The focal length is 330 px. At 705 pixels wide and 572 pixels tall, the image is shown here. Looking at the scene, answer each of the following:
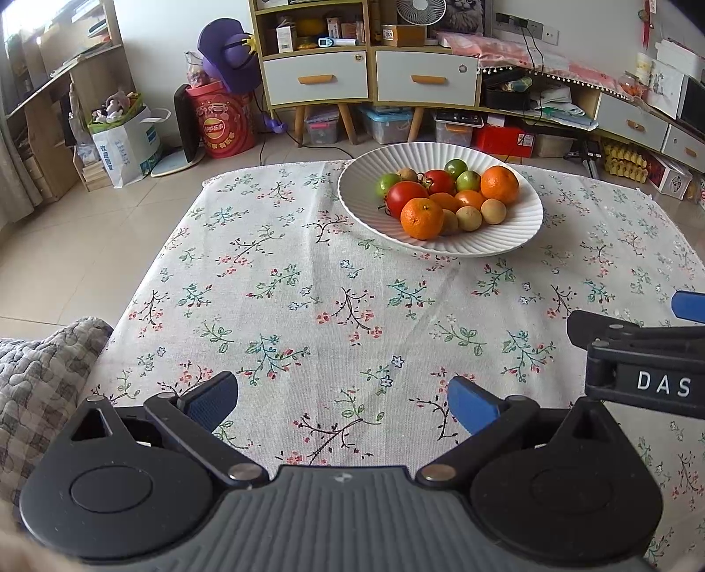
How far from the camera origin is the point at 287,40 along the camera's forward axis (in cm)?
84.4

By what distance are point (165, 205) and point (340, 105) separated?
2.427 feet

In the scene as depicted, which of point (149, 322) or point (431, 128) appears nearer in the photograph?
point (149, 322)

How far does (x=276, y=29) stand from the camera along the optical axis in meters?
0.813

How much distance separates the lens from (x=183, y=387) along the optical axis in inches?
9.00

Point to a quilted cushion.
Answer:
[39,378]

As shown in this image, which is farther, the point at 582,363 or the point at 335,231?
the point at 335,231

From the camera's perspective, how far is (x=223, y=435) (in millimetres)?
203

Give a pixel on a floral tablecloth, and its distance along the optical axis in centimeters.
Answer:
(308, 308), 27.0 centimeters

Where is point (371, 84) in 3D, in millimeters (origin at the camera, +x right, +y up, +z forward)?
(98, 744, 944)

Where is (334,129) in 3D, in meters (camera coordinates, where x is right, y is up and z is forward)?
(-0.031, 0.658, 1.133)

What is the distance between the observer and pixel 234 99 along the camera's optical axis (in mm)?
1054

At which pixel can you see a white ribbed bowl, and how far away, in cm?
[506,237], 25.9 cm

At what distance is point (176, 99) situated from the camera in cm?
95.4

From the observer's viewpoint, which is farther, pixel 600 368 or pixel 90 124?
pixel 90 124

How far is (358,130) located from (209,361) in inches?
46.86

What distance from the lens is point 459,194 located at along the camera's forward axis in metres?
0.306

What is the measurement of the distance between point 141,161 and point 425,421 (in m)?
1.549

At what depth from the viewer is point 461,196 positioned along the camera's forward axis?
302mm

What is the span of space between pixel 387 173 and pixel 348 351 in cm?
21.5
